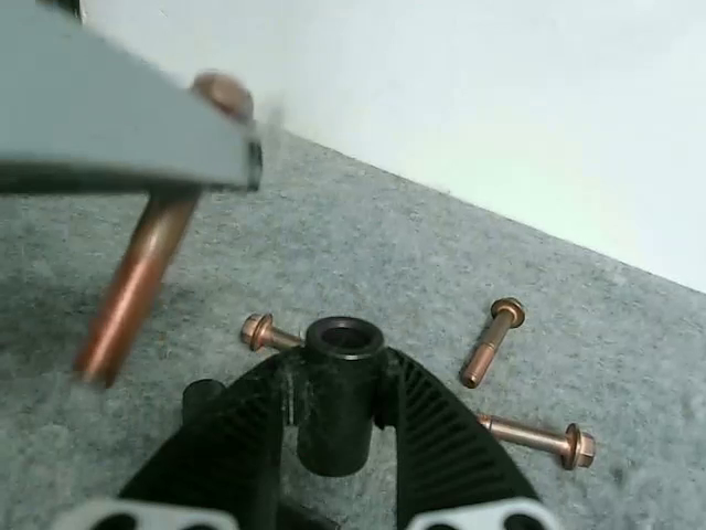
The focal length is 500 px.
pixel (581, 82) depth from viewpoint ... 37.9 centimeters
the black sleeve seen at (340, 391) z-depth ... 11.9 centimeters
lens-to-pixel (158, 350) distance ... 23.1 centimeters
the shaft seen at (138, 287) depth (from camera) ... 9.8 centimeters
